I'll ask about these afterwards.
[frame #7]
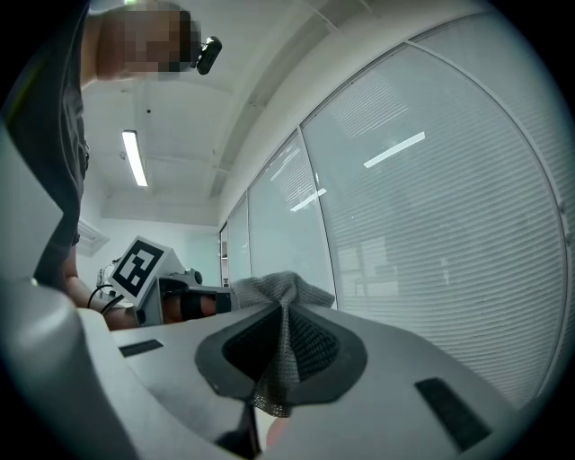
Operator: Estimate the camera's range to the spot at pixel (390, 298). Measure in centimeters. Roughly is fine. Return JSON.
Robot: {"estimate_cm": 46}
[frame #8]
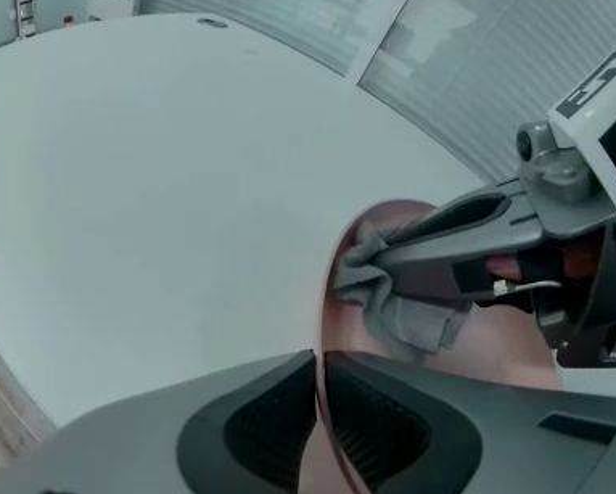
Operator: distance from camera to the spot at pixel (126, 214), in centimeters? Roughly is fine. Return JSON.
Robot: {"estimate_cm": 12}
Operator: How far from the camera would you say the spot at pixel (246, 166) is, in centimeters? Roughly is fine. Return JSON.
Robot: {"estimate_cm": 18}
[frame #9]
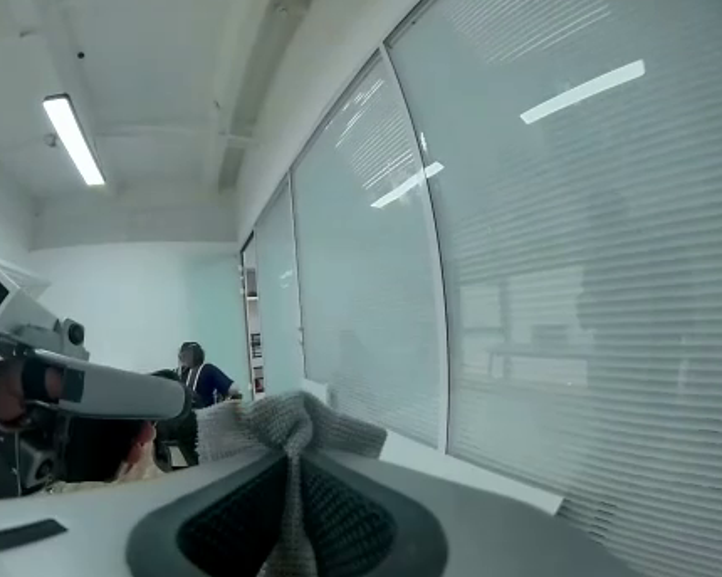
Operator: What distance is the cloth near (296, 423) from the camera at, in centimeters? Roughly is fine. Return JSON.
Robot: {"estimate_cm": 10}
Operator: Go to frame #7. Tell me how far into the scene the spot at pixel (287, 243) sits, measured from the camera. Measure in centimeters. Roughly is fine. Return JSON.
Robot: {"estimate_cm": 105}
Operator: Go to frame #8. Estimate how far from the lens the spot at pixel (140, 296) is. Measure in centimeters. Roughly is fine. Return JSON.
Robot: {"estimate_cm": 11}
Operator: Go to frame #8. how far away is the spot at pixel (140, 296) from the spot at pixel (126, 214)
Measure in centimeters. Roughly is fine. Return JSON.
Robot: {"estimate_cm": 5}
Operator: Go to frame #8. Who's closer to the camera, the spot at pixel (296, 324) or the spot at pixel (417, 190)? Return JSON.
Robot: {"estimate": "spot at pixel (296, 324)"}
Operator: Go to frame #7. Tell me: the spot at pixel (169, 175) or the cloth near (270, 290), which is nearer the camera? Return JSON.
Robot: {"estimate": "cloth near (270, 290)"}
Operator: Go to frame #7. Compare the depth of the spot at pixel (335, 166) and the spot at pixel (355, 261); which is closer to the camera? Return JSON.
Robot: {"estimate": "spot at pixel (355, 261)"}
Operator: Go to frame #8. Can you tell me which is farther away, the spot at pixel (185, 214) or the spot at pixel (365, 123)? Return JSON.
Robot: {"estimate": "spot at pixel (365, 123)"}
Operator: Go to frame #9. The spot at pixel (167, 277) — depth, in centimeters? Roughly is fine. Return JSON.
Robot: {"estimate_cm": 263}
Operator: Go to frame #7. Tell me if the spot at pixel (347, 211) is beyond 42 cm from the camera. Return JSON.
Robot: {"estimate": true}
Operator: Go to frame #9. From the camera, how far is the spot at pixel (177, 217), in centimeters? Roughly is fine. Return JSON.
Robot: {"estimate_cm": 283}
